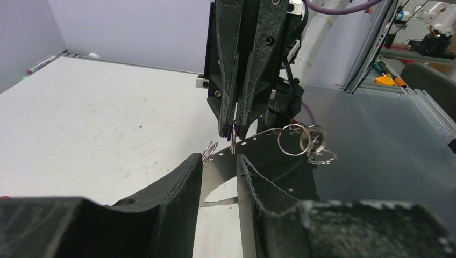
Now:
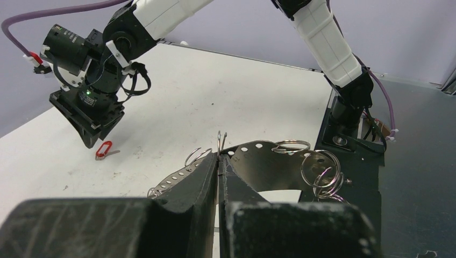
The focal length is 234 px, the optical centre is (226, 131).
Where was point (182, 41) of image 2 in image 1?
[91, 53]
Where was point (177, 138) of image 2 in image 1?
[104, 175]
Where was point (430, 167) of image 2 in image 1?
[349, 162]
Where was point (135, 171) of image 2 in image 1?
hidden
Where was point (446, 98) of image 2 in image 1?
[347, 97]
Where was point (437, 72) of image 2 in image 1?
[338, 75]
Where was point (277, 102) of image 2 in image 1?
[210, 117]
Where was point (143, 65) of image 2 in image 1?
moved
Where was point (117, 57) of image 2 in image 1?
moved
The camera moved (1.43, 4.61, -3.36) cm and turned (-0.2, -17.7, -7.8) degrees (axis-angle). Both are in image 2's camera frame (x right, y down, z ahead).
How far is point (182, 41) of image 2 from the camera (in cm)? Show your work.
Same point in image 1: (91, 53)
Lens distortion: small
Corrected for the turn = (91, 53) rotated by (0.2, 17.7, 7.8) degrees = (185, 49)
Disparity in y = 49 - 41 = 8 px, too small to triangulate
Depth by eye ~ 101.0 cm
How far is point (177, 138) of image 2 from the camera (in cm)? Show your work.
Same point in image 1: (104, 175)
Lens distortion: small
Corrected for the turn = (104, 175) rotated by (0.2, 17.7, 7.8) degrees = (181, 159)
Disparity in y = 159 - 138 = 21 px
Pixels from centre = 159 - 131 = 28 px
Depth = (focal length * move down - pixels from centre * move ahead) / disparity = (234 * 4.61 - 28 * (-3.36)) / 21 = (1078.74 - (-94.08)) / 21 = 1172.82 / 21 = 55.8 cm
